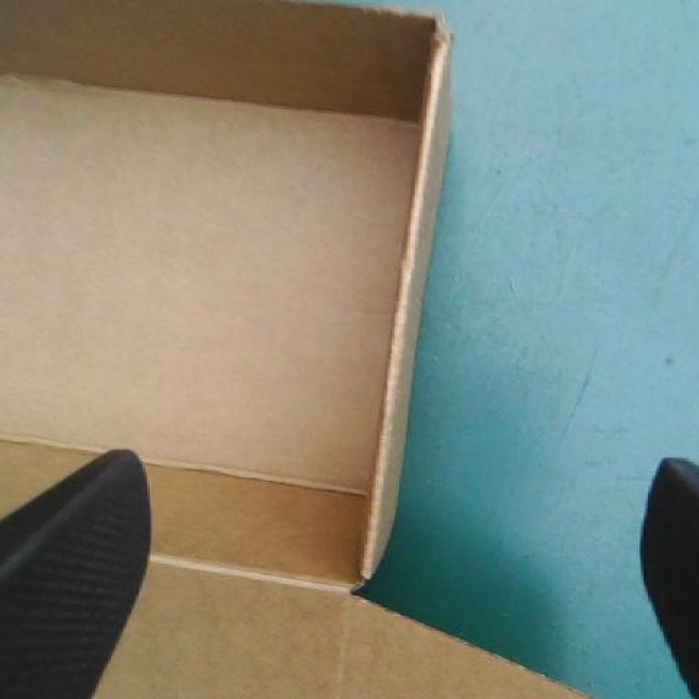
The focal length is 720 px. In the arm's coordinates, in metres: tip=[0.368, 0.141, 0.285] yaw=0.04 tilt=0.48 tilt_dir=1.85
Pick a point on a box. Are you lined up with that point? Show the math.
Box: at (182, 195)
Spot straight below the gripper: (443, 432)
Error right in the picture ≈ -0.126 m
Error up in the picture ≈ 0.109 m
Picture right, in the arm's axes = (cos(yaw), sin(yaw)) = (cos(0.04), sin(0.04)) = (0.999, 0.040)
Picture up, in the arm's axes = (-sin(yaw), cos(yaw)) = (-0.040, 0.999)
Move = error right × picture right + error up × picture up = -0.126 × (0.999, 0.040) + 0.109 × (-0.040, 0.999) = (-0.130, 0.104) m
New position = tip + move = (0.368, 0.141) + (-0.130, 0.104) = (0.238, 0.245) m
Distance to move = √((-0.130)² + 0.104²) = 0.166 m
Lined up (within 0.02 m)? 0.166 ≥ 0.02, so no
